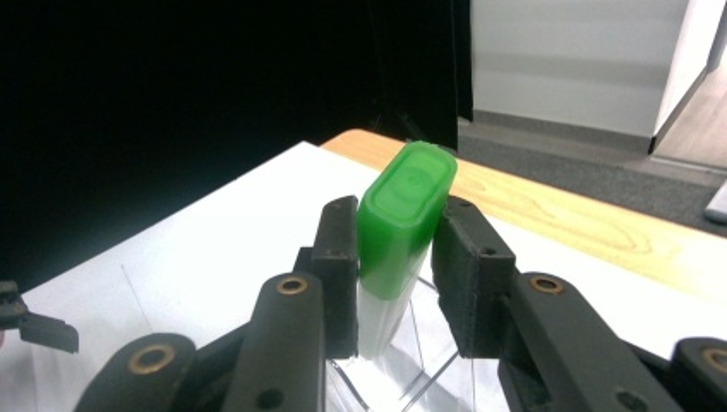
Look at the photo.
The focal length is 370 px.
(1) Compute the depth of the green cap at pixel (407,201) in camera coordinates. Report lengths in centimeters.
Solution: 9 cm
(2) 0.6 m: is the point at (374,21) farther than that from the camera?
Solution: yes
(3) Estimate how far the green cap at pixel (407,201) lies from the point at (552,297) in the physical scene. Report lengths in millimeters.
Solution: 37 mm
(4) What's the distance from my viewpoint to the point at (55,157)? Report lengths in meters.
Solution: 0.74 m
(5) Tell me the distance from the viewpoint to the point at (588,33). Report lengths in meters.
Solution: 1.37 m
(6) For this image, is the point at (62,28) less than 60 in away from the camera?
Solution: yes
